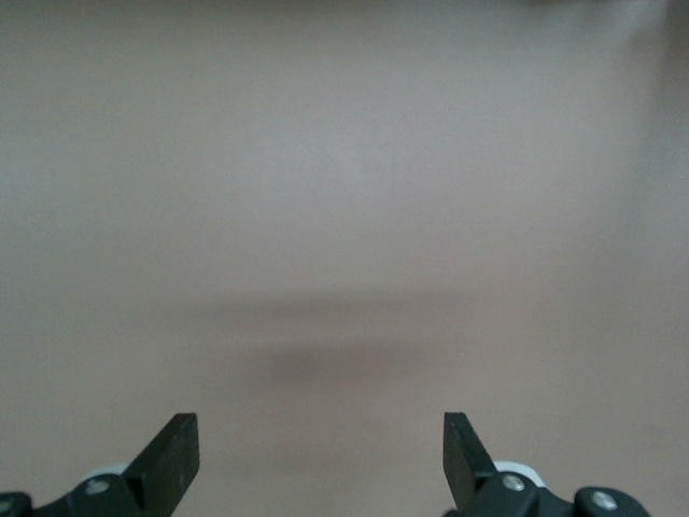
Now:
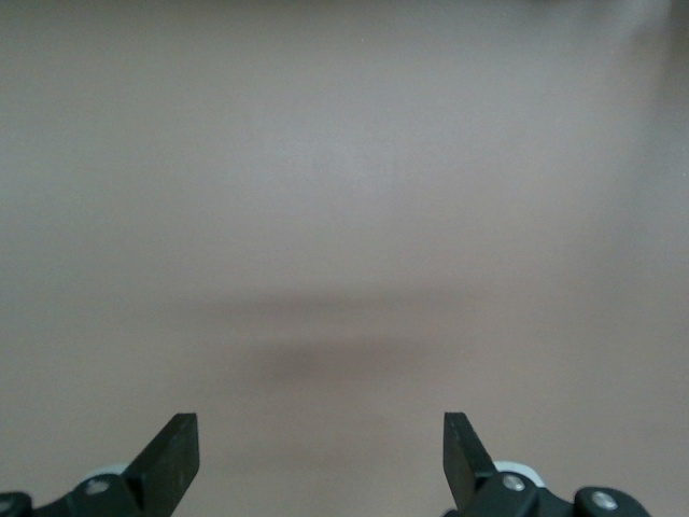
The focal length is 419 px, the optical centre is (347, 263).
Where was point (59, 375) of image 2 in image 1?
[60, 376]
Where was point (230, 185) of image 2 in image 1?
[231, 187]
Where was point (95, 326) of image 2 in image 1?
[95, 328]
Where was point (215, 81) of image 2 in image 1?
[216, 83]
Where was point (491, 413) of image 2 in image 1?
[491, 413]
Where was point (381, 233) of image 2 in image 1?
[381, 234]
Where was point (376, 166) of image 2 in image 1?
[375, 168]
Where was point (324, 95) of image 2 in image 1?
[324, 97]
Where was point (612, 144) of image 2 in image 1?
[610, 146]
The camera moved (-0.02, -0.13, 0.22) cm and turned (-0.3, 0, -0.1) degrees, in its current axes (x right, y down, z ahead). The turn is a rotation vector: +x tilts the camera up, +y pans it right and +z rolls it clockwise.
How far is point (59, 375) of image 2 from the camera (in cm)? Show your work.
Same point in image 1: (60, 376)
Lens distortion: small
Corrected for the turn = (60, 376) rotated by (0.3, 0, 0.1) degrees = (60, 373)
Parallax in y = 373 - 375 = -2 px, too small to triangulate
Depth: about 57.6 cm
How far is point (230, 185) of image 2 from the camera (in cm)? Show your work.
Same point in image 1: (231, 187)
Lens distortion: small
Corrected for the turn = (231, 187) rotated by (0.3, 0, 0.1) degrees = (231, 185)
Parallax in x = 231 - 230 = 1 px, too small to triangulate
Depth: about 55.6 cm
